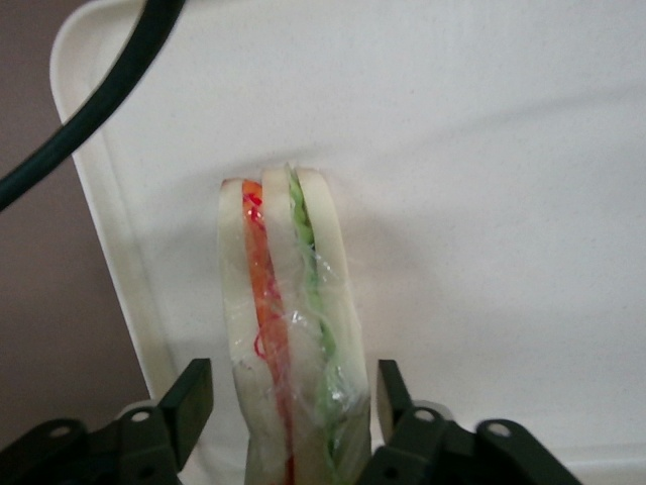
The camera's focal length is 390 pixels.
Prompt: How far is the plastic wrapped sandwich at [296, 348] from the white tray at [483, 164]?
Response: 11.3cm.

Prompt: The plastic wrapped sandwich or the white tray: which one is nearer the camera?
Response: The plastic wrapped sandwich.

